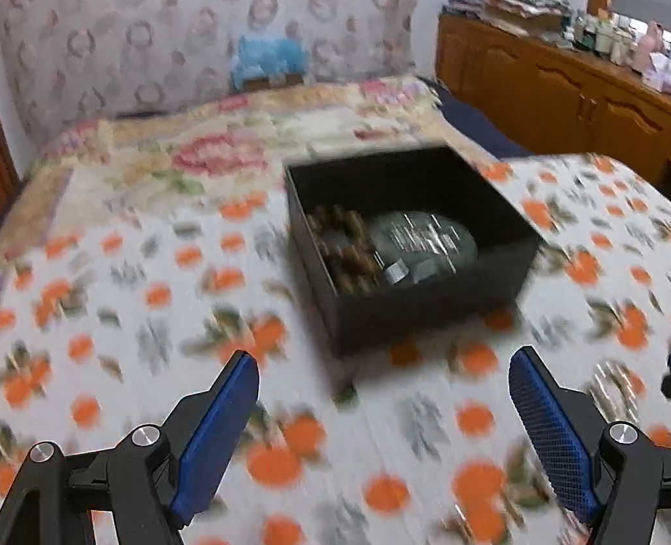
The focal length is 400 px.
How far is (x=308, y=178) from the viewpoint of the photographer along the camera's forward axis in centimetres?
27.5

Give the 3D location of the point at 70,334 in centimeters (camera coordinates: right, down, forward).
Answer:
(-18.6, 4.5, 23.0)

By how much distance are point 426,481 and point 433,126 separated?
3.763ft

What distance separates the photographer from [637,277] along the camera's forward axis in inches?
10.18

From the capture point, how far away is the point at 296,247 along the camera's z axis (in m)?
0.288

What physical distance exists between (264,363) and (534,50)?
174.5 cm

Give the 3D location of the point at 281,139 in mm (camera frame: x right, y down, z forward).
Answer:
(-157, -368, 1068)

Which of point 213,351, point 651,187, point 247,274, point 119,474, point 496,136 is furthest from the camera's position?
point 496,136

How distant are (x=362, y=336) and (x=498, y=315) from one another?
96 mm

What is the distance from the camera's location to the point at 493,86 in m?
1.681

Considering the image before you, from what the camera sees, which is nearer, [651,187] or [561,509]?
[561,509]

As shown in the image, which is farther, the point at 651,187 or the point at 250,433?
the point at 651,187

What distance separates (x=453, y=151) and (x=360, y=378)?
180 mm

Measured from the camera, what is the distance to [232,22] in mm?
1651

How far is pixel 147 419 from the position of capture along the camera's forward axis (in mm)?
192

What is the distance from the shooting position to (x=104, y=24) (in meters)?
1.407

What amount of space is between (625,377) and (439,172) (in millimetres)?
206

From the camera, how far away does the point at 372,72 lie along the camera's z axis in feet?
6.474

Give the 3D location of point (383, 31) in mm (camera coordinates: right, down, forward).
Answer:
(224, -1287, 1837)

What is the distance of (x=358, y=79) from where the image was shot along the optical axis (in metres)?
1.983

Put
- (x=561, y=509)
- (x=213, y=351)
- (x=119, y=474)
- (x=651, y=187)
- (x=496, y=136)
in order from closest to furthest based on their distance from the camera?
(x=119, y=474) → (x=561, y=509) → (x=213, y=351) → (x=651, y=187) → (x=496, y=136)

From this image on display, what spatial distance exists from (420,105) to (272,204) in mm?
1123
